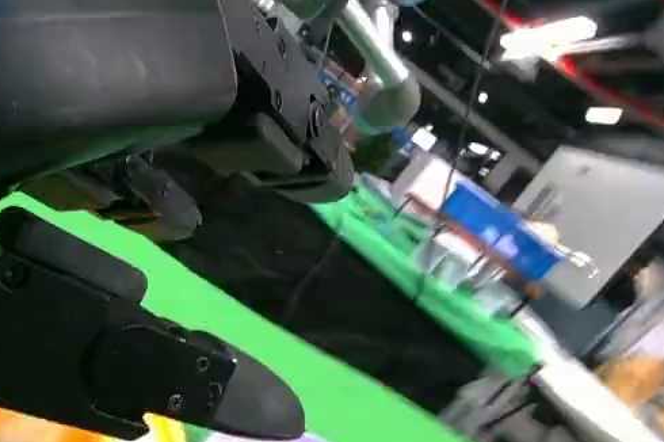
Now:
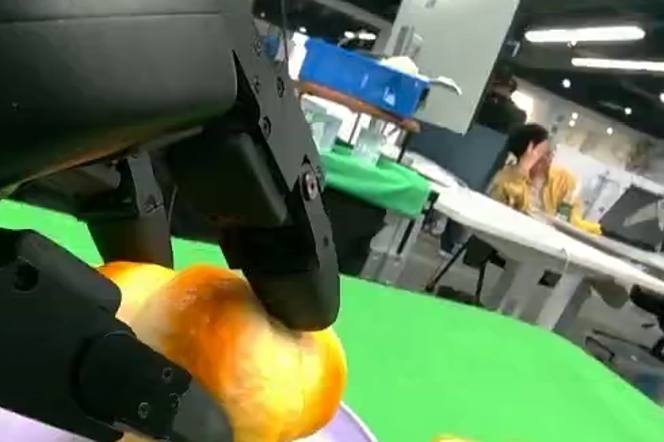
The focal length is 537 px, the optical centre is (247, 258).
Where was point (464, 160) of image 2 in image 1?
[574, 326]
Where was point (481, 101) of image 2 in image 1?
[612, 280]
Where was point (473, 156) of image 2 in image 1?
[585, 324]
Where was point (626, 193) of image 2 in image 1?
out of view
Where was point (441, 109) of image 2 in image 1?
[564, 275]
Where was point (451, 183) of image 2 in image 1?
[557, 349]
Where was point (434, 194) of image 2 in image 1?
[539, 365]
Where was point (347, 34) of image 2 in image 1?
[473, 147]
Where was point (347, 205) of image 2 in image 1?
[454, 349]
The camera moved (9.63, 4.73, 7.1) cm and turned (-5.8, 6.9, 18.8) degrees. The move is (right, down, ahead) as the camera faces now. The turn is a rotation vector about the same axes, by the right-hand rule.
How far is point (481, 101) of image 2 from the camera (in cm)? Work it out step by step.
Same point in image 1: (612, 280)
Lens distortion: small
Corrected for the turn = (612, 280) rotated by (5.8, -6.9, -18.8) degrees = (509, 125)
Disparity in x = 509 - 481 = 28 px
Pixels from centre = 509 - 247 = 262 px
Depth = (focal length * move right - pixels from centre * move ahead) / disparity = (537 * 9.63 - 262 * 7.1) / 28 = (5171.31 - 1860.2) / 28 = 3311.11 / 28 = 118.3 cm
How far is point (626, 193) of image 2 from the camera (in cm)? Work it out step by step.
Same point in image 1: out of view, so can't triangulate
Depth by eye ~ 224.1 cm
